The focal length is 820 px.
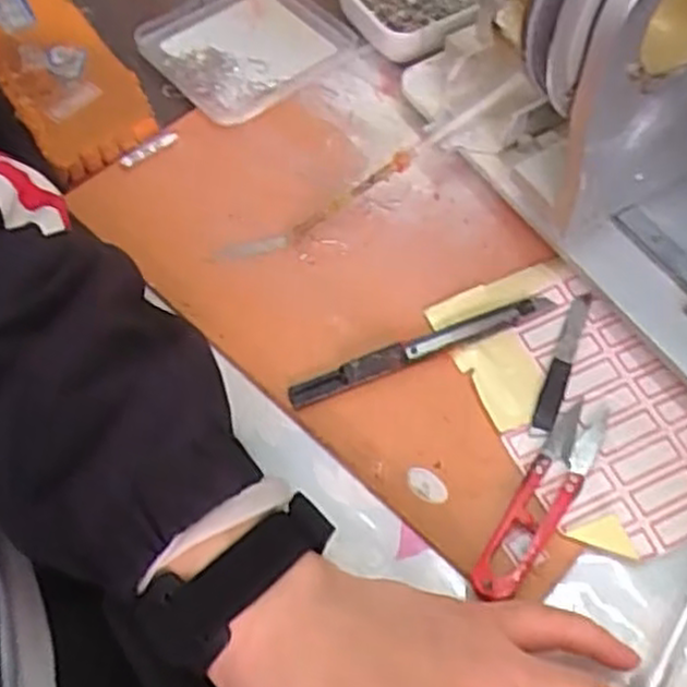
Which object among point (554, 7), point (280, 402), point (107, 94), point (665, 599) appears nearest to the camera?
point (554, 7)

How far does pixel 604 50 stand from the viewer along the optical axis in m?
0.310

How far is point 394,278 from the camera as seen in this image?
1.385ft

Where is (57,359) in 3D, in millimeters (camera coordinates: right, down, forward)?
(-110, 6, 315)

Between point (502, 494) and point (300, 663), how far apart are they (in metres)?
0.119

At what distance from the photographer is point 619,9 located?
292mm

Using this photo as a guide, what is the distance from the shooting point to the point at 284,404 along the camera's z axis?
39.0cm

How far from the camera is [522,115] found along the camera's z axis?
1.417 ft

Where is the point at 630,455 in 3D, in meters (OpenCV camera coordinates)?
(0.128, 0.049, 0.369)

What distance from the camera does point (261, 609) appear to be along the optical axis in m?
0.303

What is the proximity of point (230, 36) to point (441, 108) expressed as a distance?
149 mm

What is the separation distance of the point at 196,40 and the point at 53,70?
89 millimetres

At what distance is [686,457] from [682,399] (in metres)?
0.028

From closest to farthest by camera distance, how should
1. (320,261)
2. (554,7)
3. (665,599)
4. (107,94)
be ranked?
(554,7)
(665,599)
(320,261)
(107,94)

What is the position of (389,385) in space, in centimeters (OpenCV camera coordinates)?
(2.2, 2.0, 39.2)

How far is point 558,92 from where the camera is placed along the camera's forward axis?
0.328 meters

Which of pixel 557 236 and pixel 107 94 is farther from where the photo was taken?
pixel 107 94

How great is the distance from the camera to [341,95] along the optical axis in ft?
1.625

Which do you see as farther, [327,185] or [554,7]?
[327,185]

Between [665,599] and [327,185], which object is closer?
[665,599]

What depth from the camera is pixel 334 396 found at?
385 millimetres

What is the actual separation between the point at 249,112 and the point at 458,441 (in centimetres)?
23.6

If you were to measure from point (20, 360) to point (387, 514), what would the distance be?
0.166 m
